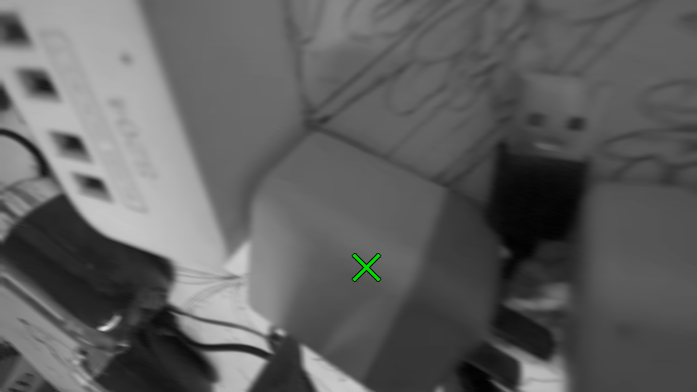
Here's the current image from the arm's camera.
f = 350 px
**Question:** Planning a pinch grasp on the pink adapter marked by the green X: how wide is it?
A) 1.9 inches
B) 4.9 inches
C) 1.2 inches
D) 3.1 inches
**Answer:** A

